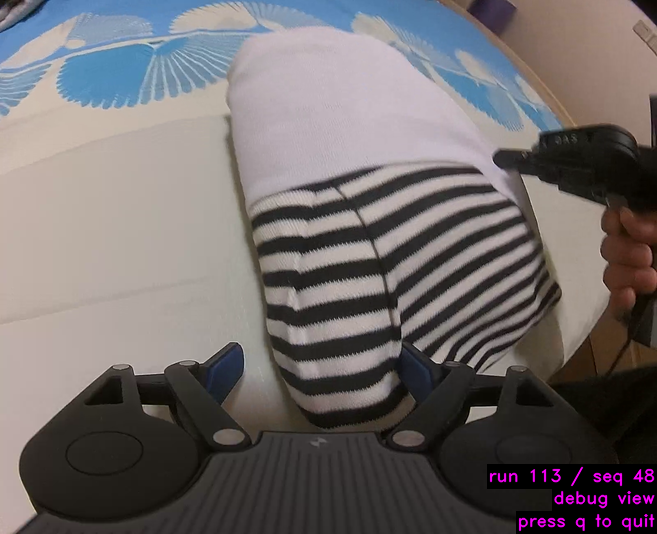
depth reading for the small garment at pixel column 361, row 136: 16 centimetres.
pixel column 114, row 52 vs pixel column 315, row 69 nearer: Pixel column 315, row 69.
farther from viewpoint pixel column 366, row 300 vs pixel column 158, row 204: Pixel column 158, row 204.
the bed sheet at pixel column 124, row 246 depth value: 17 centimetres.
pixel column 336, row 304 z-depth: 14 centimetres.
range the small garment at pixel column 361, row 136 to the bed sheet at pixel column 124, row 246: 16 centimetres.
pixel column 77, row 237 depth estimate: 16 centimetres.
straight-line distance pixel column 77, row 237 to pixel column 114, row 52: 27 centimetres.
